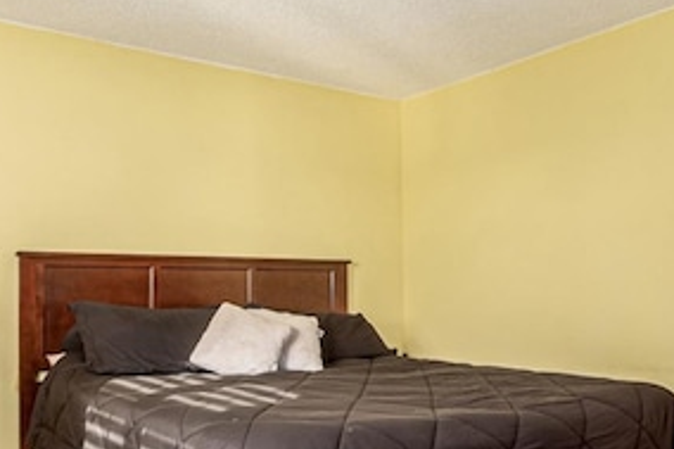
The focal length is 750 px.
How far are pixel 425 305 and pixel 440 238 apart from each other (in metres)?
0.44

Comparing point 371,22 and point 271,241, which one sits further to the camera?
point 271,241

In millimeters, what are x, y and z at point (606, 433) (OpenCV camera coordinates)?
(873, 682, 2403)

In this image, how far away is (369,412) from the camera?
219cm

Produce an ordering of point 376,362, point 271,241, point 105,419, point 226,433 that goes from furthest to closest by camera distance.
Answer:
1. point 271,241
2. point 376,362
3. point 105,419
4. point 226,433

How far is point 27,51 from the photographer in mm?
3654

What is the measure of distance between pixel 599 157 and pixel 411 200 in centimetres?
142

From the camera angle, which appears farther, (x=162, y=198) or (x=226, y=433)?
(x=162, y=198)

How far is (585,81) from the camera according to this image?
13.1 feet

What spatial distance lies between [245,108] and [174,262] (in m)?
1.04

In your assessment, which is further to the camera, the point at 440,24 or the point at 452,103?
the point at 452,103

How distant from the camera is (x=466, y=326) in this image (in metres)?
4.52

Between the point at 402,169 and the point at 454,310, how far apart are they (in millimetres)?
1060

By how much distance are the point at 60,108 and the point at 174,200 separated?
740 mm

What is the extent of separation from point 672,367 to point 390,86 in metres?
2.38

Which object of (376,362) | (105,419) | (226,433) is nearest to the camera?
(226,433)

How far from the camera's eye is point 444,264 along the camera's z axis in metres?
4.70

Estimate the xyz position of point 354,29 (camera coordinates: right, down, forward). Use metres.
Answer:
(0.08, -0.96, 3.82)

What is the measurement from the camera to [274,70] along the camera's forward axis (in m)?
4.43

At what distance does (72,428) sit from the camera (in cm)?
277

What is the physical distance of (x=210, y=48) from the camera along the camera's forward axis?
4046 mm

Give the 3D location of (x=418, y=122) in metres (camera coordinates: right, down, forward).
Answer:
(0.54, -0.66, 5.01)

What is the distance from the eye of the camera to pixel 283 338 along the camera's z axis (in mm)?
3419
